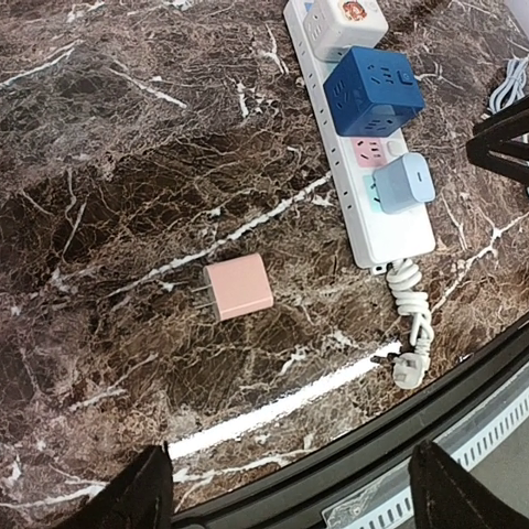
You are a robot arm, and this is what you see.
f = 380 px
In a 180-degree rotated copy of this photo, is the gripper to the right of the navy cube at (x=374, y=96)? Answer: yes
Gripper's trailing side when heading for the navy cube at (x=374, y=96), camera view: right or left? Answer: left
